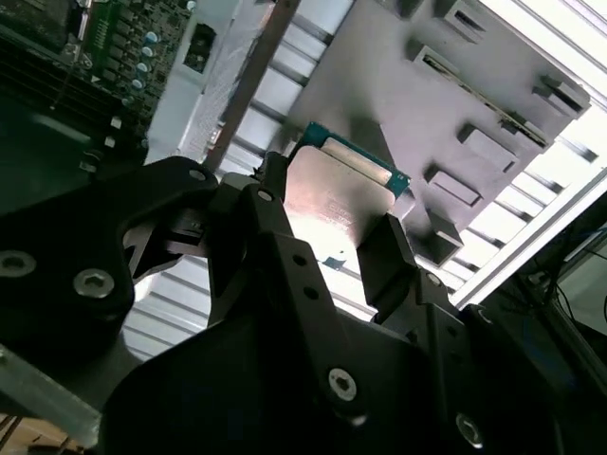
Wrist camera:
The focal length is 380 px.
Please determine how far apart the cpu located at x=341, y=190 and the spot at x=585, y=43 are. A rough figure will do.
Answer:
I'd say 12 in.
